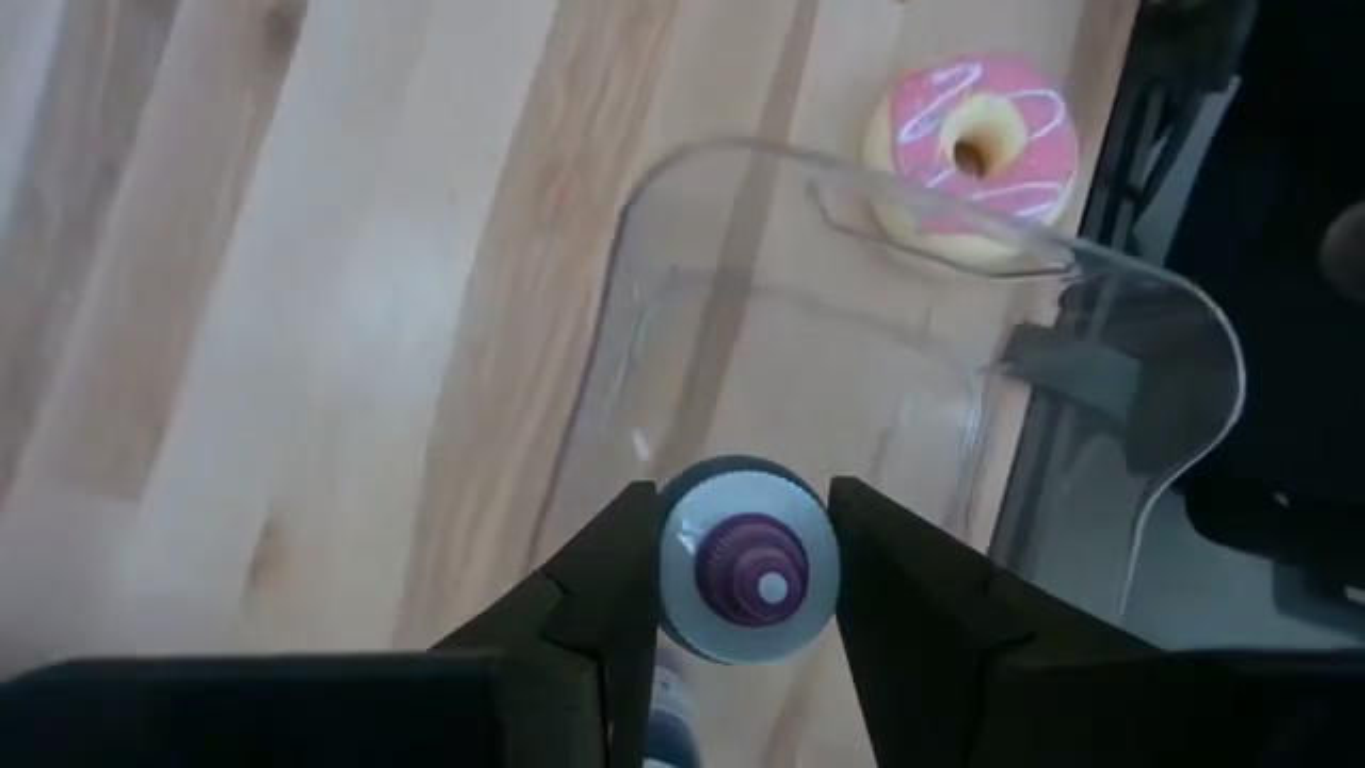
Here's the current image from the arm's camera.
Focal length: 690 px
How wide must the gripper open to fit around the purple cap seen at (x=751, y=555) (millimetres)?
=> 15 mm
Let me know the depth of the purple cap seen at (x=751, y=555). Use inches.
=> 3.6 in
